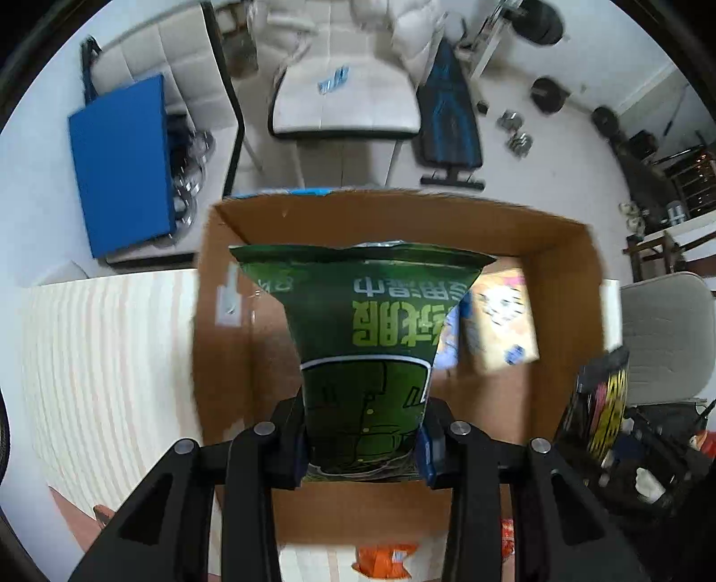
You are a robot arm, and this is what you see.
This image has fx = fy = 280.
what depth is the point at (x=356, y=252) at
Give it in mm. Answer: Around 69 millimeters.
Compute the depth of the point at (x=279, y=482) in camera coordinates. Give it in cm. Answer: Around 6.2 centimeters.
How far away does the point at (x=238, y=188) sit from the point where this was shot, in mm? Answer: Around 919 millimeters.
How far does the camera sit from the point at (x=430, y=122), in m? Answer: Around 0.898 meters.
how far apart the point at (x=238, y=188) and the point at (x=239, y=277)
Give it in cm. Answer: Around 88.5 centimeters.
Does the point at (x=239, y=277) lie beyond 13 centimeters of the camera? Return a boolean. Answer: True
